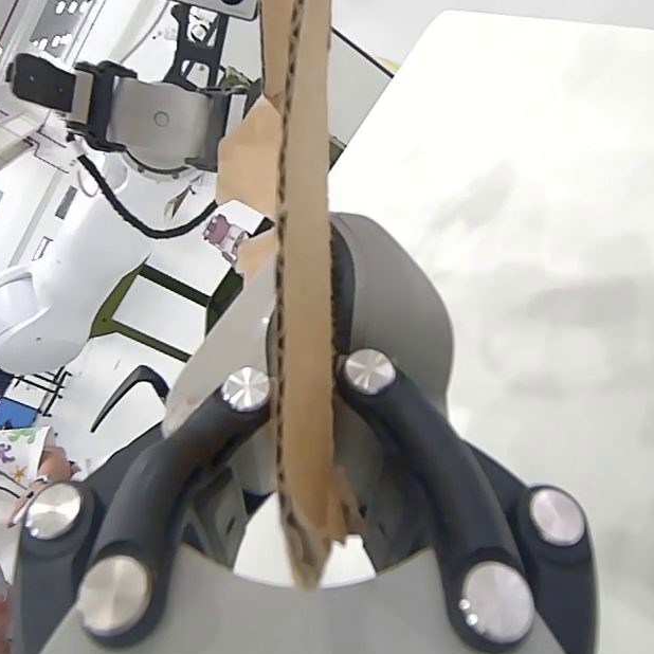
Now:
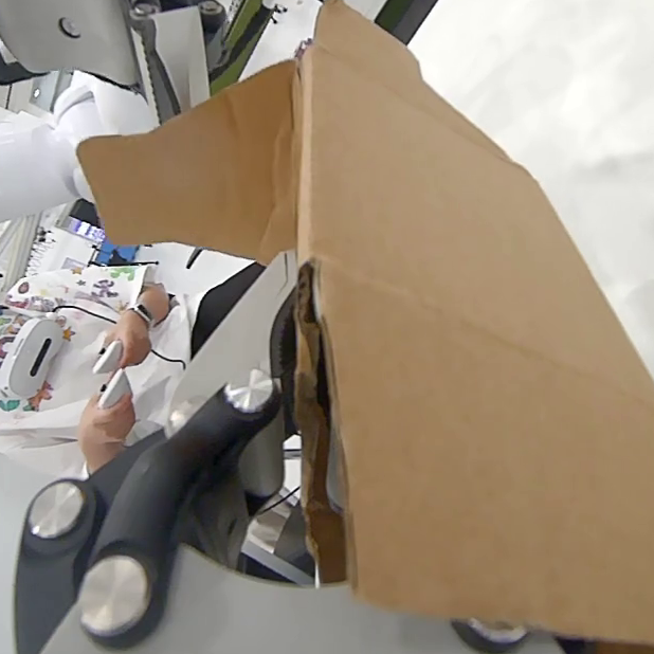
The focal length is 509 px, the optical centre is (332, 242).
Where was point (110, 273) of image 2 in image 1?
[8, 436]
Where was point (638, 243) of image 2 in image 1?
hidden
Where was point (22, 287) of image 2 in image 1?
out of view
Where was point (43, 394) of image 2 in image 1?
out of view
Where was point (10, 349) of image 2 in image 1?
out of view
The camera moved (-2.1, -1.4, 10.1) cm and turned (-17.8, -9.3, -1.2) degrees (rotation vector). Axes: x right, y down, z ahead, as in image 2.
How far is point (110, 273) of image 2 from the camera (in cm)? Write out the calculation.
In image 1: (8, 436)
Lens distortion: too large to triangulate
Depth ≈ 108.6 cm
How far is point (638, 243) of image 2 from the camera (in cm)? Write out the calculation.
In image 1: hidden, so can't triangulate
Depth ≈ 24.8 cm
